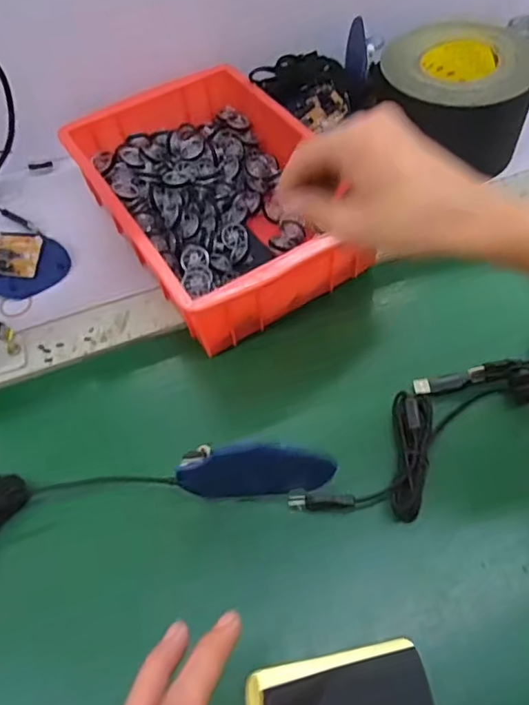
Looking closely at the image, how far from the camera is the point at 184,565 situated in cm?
42.5

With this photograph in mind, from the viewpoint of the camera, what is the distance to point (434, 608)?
367mm

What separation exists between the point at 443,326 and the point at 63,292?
36.3cm

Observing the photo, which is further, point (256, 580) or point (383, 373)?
point (383, 373)

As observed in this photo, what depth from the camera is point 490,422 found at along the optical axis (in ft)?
1.42

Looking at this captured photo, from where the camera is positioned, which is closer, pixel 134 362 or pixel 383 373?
pixel 383 373

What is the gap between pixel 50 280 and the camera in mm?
552

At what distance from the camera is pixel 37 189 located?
24.27 inches

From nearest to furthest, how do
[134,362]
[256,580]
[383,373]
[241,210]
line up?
1. [256,580]
2. [383,373]
3. [241,210]
4. [134,362]

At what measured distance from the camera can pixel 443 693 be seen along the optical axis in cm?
33.8

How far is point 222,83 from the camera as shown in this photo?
0.60 meters

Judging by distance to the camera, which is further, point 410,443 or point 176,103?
point 176,103

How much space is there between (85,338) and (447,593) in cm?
36.7

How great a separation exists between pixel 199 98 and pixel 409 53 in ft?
0.75

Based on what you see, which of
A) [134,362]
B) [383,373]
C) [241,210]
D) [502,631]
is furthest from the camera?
[134,362]

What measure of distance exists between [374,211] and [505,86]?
31.5cm

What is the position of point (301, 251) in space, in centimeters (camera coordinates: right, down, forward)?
(2.9, -8.1, 43.5)

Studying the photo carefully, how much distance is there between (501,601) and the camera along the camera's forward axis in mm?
366

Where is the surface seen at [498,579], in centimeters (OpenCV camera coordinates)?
(16.2, 15.7, 37.3)

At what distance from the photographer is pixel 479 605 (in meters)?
0.36

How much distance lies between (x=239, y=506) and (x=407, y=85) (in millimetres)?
417

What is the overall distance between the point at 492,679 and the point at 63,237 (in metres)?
0.53

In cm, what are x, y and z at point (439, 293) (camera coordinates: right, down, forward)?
(15.7, -5.3, 48.3)
